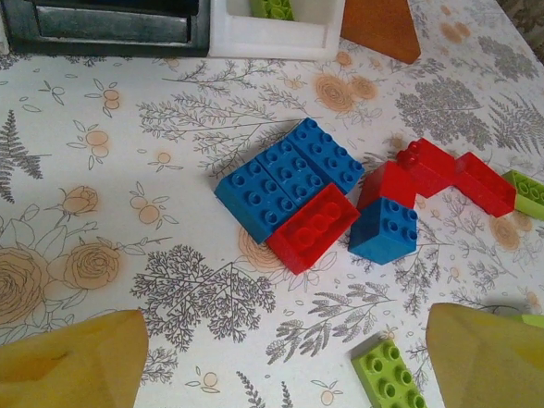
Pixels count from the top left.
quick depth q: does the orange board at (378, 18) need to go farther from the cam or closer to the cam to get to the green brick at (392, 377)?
closer
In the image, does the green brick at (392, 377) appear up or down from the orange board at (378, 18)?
down
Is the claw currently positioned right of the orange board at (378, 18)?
no
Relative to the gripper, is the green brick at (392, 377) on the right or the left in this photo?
right
